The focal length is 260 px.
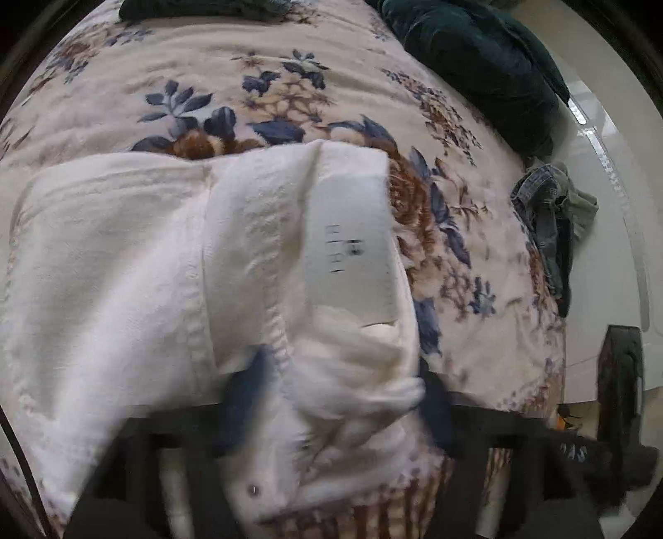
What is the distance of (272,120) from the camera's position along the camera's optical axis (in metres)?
0.182

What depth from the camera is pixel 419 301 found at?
8.46 inches

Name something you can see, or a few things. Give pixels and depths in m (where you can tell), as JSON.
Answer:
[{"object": "dark green cushion", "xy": [476, 62]}, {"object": "floral blanket", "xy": [289, 83], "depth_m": 0.200}, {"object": "white pants", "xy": [124, 265]}, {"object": "inner label", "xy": [352, 257], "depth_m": 0.113}]

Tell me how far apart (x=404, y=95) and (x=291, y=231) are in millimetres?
341

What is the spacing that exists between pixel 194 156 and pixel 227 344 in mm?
140

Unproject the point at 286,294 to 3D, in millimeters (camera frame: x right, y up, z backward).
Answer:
(-26, -5, -119)

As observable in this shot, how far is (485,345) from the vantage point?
0.839ft

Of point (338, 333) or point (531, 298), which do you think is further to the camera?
point (531, 298)

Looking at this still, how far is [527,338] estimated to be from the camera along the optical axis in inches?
12.82

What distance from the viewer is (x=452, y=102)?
0.385 m

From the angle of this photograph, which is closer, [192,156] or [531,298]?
[192,156]

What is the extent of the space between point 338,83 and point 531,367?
1.721 feet

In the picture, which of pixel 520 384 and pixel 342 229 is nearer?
pixel 342 229

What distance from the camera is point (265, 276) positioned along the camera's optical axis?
11.6 centimetres

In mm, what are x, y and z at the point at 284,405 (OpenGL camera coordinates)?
(-27, -60, -111)

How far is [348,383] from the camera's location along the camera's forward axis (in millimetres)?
105

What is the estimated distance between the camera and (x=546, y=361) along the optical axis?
371mm

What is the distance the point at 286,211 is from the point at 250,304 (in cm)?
4.8
